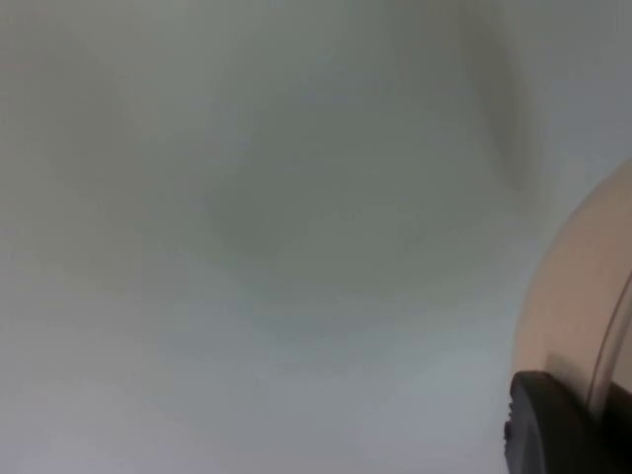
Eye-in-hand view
If I'm looking through this camera, how far away is the point at (x=240, y=159)? Use mm. Answer in JSON.
Answer: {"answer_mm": 268}
the depth at the point at (x=70, y=322)? Use mm. Answer in JSON.
Answer: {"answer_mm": 268}
Measure how far the point at (x=240, y=159) and the point at (x=394, y=397) are from each other. Use mm. Answer in JSON.
Answer: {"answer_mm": 133}
From where this photo was taken, how far away is the point at (x=307, y=455)? Use mm. Answer in JSON.
Answer: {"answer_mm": 288}
Could you estimate how far the point at (x=512, y=213) is from the camera? Use mm. Answer in JSON.
Answer: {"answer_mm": 284}
